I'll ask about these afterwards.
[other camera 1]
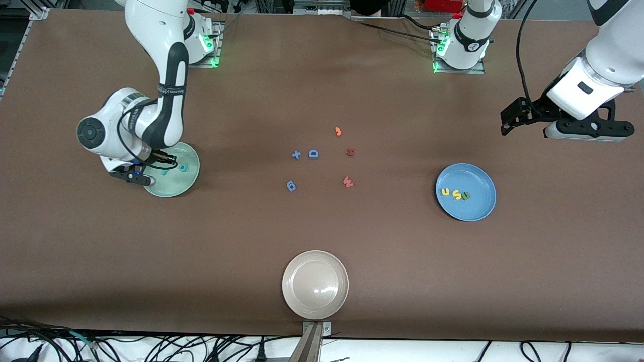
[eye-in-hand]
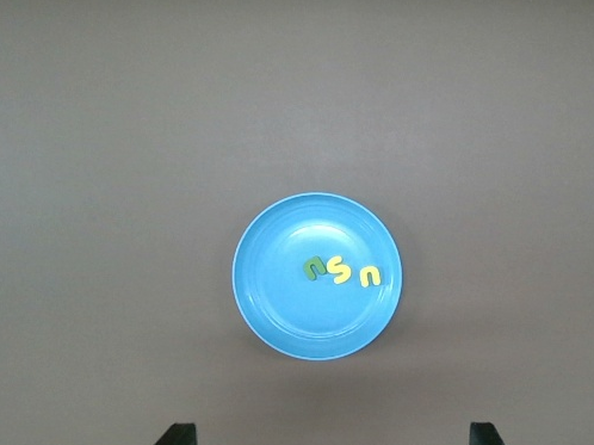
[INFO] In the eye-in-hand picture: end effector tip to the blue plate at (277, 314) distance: 40.5 cm
